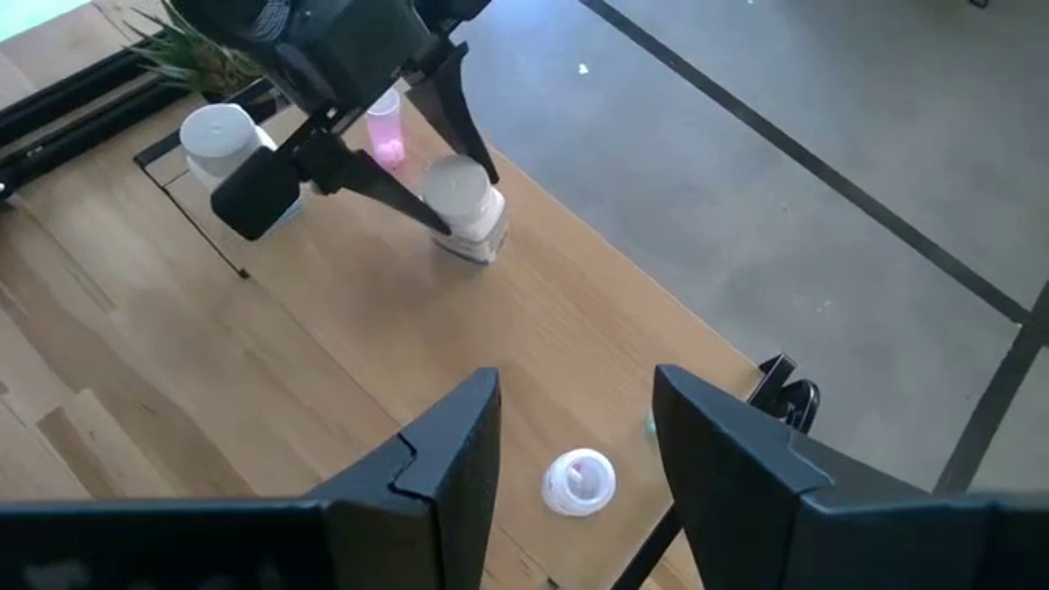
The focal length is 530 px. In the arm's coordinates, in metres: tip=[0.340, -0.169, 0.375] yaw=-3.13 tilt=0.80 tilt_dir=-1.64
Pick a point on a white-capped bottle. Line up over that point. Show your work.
White-capped bottle: pixel (577, 481)
Where the gripper would land: (520, 492)
Offset right in the image ≈ 0.025 m
Offset up in the image ≈ 0.000 m
Image right, in the arm's axes = (cos(yaw), sin(yaw)) = (cos(-3.13), sin(-3.13)) = (-1.000, -0.012)
Image up, in the arm's axes = (-sin(yaw), cos(yaw)) = (0.012, -1.000)
Move = offset right · image right + offset up · image up = 0.025 · (-1.000, -0.012) + 0.000 · (0.012, -1.000) = (-0.025, 0.000) m
Target = tip + move = (0.340, -0.169) + (-0.025, 0.000) = (0.315, -0.169) m
Distance to move = √((-0.025)² + 0.000²) = 0.025 m
Lined up to begin with (within 0.02 m)? 0.025 ≥ 0.02, so no
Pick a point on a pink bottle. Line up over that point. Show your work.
Pink bottle: pixel (385, 128)
Where the gripper would land: (520, 492)
Offset right in the image ≈ -0.097 m
Offset up in the image ≈ 0.230 m
Image right, in the arm's axes = (cos(yaw), sin(yaw)) = (cos(-3.13), sin(-3.13)) = (-1.000, -0.012)
Image up, in the arm's axes = (-sin(yaw), cos(yaw)) = (0.012, -1.000)
Move = offset right · image right + offset up · image up = -0.097 · (-1.000, -0.012) + 0.230 · (0.012, -1.000) = (0.100, -0.229) m
Target = tip + move = (0.340, -0.169) + (0.100, -0.229) = (0.440, -0.398) m
Distance to move = √(0.100² + (-0.229)²) = 0.250 m
Lined up to begin with (within 0.02 m)? 0.250 ≥ 0.02, so no
